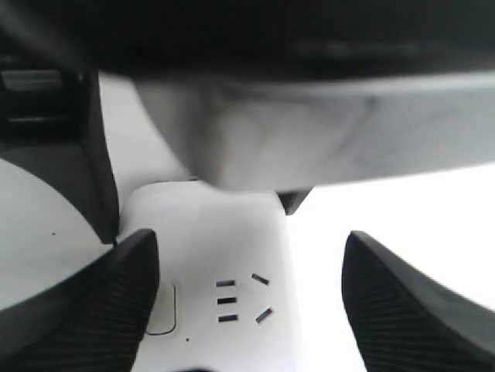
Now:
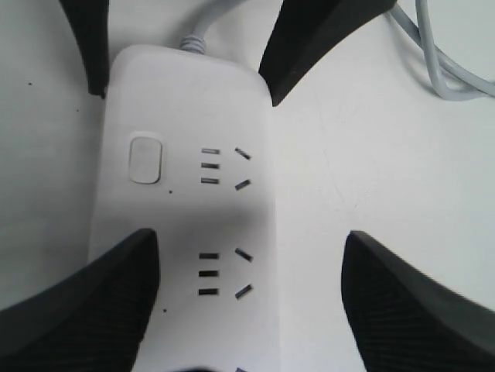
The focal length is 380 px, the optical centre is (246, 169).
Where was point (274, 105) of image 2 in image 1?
[287, 214]
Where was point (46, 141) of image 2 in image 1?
hidden
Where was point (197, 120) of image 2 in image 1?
[209, 252]
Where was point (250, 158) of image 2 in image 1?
[268, 282]
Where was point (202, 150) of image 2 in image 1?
[217, 284]
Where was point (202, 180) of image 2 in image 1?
[220, 319]
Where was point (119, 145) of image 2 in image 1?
hidden
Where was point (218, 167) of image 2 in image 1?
[236, 299]
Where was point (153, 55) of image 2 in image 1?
[160, 193]
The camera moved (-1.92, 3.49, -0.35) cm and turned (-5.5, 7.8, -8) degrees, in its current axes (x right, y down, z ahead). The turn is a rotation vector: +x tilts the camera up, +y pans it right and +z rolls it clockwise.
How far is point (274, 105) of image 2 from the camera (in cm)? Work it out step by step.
In image 1: (287, 214)
Lens distortion: small
Without the rotation = (287, 214) rotated by (5.5, -7.8, 8) degrees = (231, 179)
Shift in y = 179 - 105 = 74 px
Pixels from centre = 179 - 169 = 10 px
Depth = (focal length · move down - pixels from centre · move ahead) / shift = (380 · 3.49 - 10 · (-0.35)) / 74 = (1326.2 - (-3.5)) / 74 = 1329.7 / 74 = 18.0 cm
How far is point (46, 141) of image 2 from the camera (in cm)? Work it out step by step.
In image 1: hidden, so can't triangulate
Depth by eye ≈ 16.1 cm
